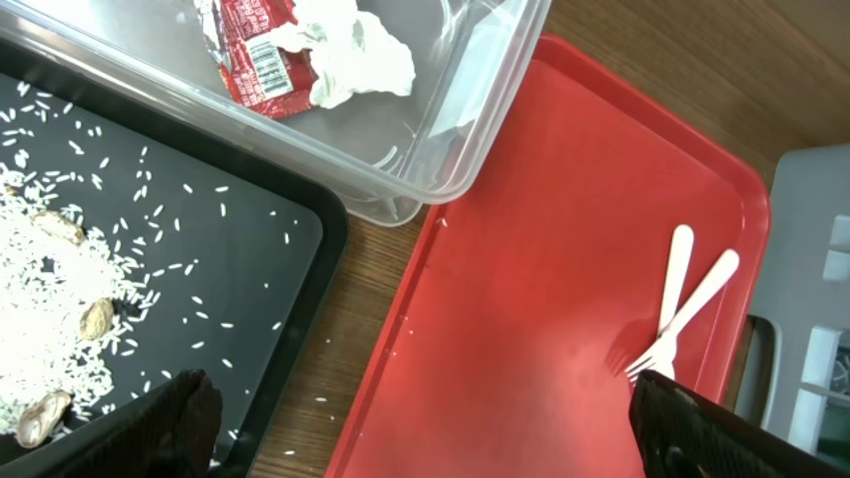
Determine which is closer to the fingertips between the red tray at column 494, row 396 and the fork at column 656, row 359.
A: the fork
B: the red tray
B

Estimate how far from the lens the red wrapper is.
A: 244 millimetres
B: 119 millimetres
A

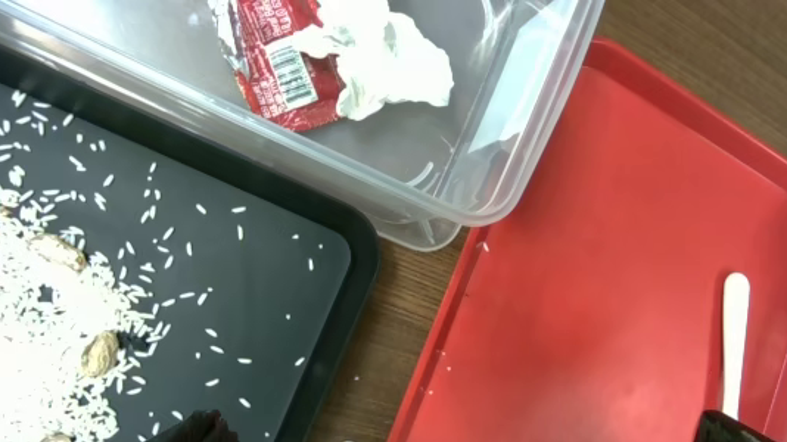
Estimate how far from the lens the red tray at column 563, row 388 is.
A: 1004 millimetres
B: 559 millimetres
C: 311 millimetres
C

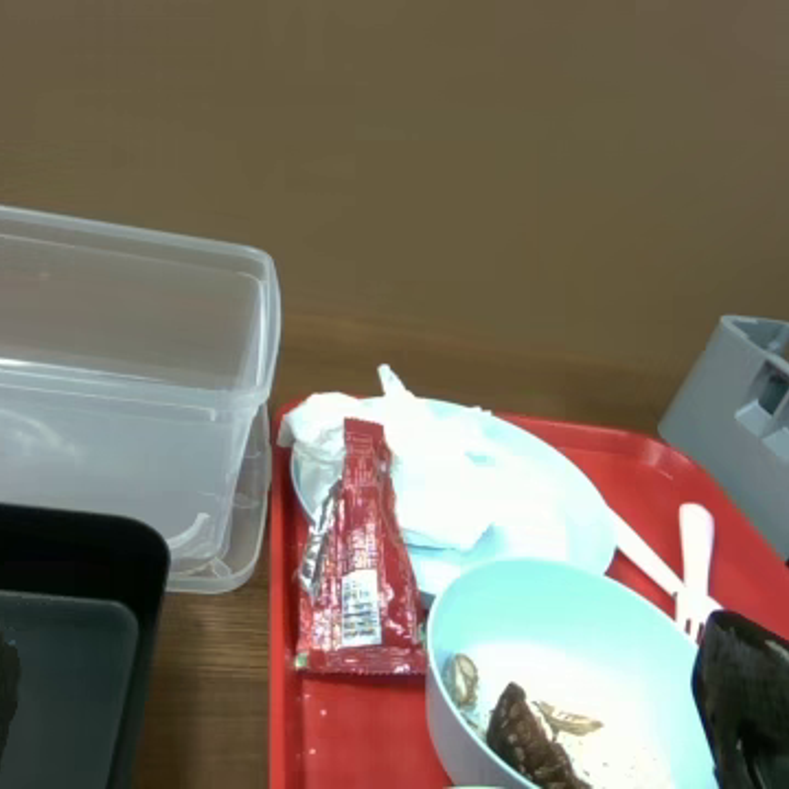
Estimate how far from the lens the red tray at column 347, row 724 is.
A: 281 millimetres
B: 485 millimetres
A

